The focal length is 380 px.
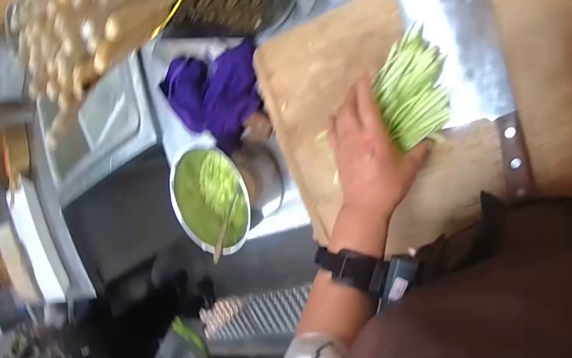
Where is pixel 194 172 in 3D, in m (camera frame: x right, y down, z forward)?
(-0.154, -0.007, 0.619)

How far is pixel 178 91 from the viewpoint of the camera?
0.619 m

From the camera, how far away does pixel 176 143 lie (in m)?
0.687

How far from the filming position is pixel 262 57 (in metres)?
0.528

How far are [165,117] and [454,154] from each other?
512 millimetres

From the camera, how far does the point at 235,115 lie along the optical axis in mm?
580

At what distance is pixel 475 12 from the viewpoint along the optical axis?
0.376 meters

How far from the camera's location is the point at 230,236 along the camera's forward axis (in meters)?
0.614

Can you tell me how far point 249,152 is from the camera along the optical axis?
0.626m

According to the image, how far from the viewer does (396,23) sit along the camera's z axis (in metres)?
0.428

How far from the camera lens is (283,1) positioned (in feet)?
1.561

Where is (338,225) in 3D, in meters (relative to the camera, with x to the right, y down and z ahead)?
(0.054, 0.049, 0.399)

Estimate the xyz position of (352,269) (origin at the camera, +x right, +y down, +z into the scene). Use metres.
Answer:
(0.063, 0.091, 0.375)
